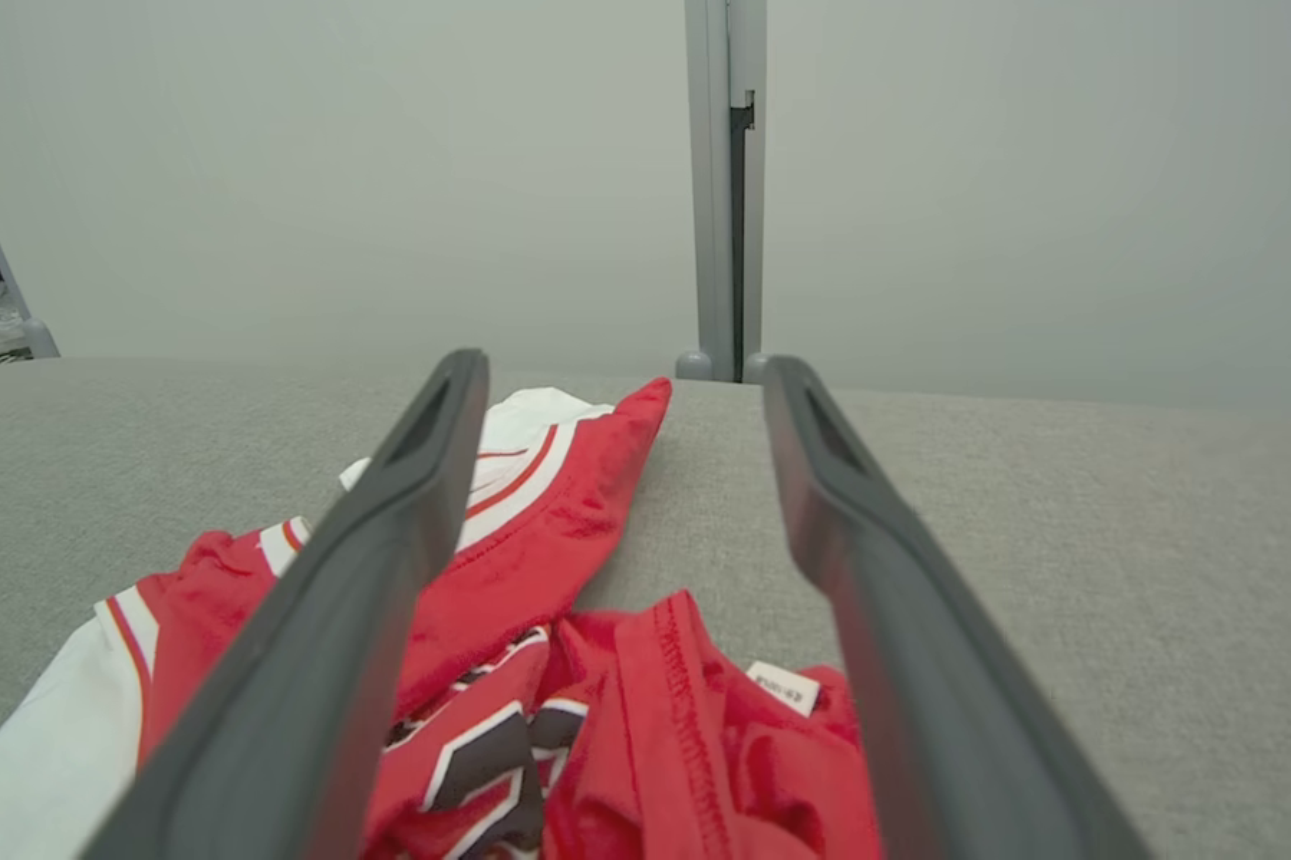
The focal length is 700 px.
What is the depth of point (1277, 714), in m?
0.204
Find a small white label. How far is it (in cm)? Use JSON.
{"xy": [784, 685], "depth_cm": 20.4}
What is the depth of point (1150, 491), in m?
0.304
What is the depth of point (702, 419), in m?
0.387
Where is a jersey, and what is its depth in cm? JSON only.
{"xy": [582, 501], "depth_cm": 26.6}
